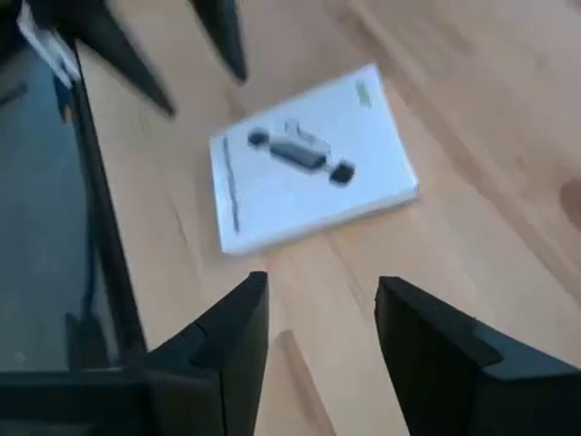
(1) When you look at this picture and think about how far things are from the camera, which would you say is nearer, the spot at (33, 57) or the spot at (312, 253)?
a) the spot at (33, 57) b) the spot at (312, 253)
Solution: b
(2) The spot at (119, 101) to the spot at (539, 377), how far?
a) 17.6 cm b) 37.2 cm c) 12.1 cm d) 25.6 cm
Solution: b
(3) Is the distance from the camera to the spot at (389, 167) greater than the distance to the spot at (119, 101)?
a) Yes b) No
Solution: b
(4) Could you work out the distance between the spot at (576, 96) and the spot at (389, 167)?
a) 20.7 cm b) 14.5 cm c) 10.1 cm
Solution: c
